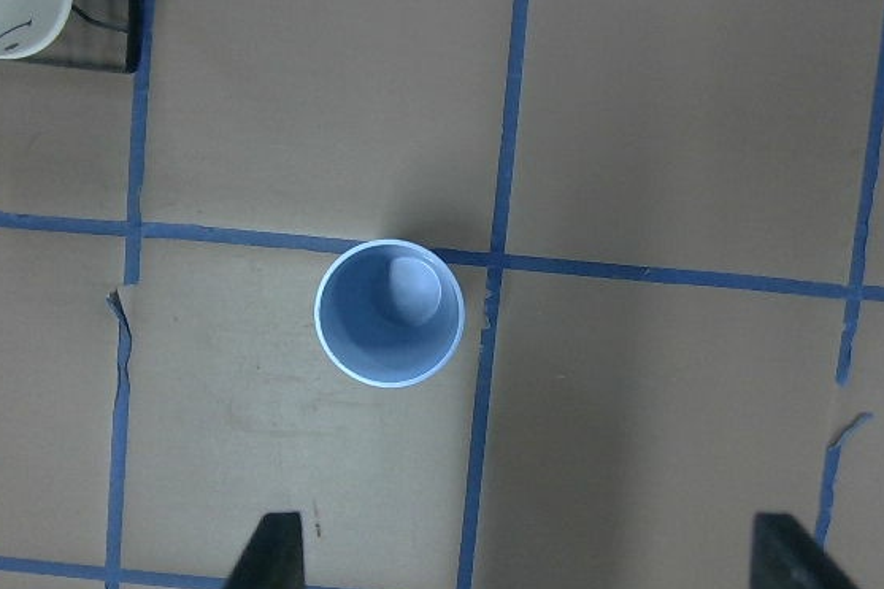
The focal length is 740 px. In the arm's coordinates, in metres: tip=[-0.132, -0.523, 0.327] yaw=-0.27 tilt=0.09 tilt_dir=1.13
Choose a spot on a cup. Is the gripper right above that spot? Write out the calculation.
Cup: pixel (388, 299)
Going straight down, the gripper lands at: (480, 339)
Gap right in the image ≈ -0.061 m
Gap up in the image ≈ 0.029 m
Image right, in the arm's axes = (cos(yaw), sin(yaw)) = (cos(-0.27), sin(-0.27)) = (0.964, -0.267)
Image up, in the arm's axes = (-sin(yaw), cos(yaw)) = (0.267, 0.964)
Move = gap right · image right + gap up · image up = -0.061 · (0.964, -0.267) + 0.029 · (0.267, 0.964) = (-0.051, 0.044) m
Goal = tip + move = (-0.132, -0.523) + (-0.051, 0.044) = (-0.183, -0.479) m
Distance to move = √((-0.051)² + 0.044²) = 0.067 m
Lined up (within 0.02 m)? 0.067 ≥ 0.02, so no
